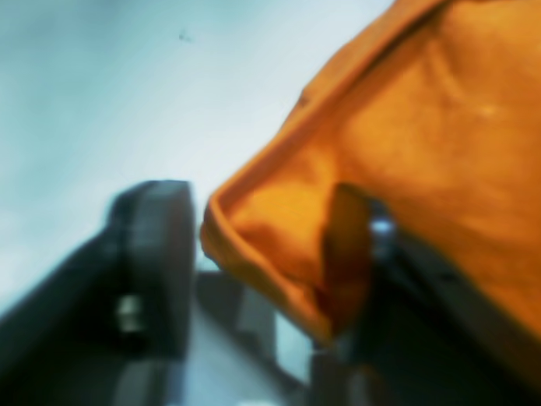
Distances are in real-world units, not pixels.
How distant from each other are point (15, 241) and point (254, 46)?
0.11m

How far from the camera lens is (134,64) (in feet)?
0.51

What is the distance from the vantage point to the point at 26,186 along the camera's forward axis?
149mm

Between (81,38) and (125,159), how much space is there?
0.152 ft

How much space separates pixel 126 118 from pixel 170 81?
0.02 metres

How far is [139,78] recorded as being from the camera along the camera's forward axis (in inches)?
6.09

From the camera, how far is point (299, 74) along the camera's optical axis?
0.502 ft

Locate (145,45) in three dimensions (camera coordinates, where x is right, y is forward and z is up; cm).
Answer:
(-4.5, 15.5, 5.6)

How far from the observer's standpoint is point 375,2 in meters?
0.16

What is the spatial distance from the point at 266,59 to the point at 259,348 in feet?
0.34

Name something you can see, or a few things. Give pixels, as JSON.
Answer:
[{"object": "T-shirt", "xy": [503, 141]}]

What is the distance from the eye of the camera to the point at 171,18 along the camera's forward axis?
0.512 feet

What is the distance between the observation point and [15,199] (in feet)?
0.49

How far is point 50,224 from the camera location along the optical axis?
14.9 centimetres

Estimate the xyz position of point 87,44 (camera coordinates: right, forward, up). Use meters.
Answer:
(-0.066, 0.154, 0.057)
